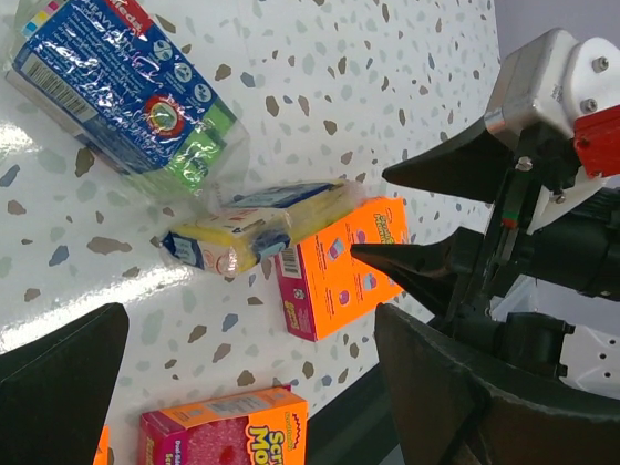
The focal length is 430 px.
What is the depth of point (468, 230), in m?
0.20
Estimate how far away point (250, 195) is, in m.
0.37
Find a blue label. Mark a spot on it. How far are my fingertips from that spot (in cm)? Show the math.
Where the fingertips would meet: at (249, 310), depth: about 14.8 cm
Blue label: at (100, 58), depth: about 22.6 cm
Forward = object depth - fingertip depth = 22.6 - 14.8 = 7.8 cm
Right of the fingertips: about -8.3 cm
Down from the fingertips: about -12.0 cm
Distance = sqrt(forward^2 + right^2 + down^2) = sqrt(7.8^2 + (-8.3)^2 + (-12.0)^2) = 16.5 cm
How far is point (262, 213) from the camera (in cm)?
29.4
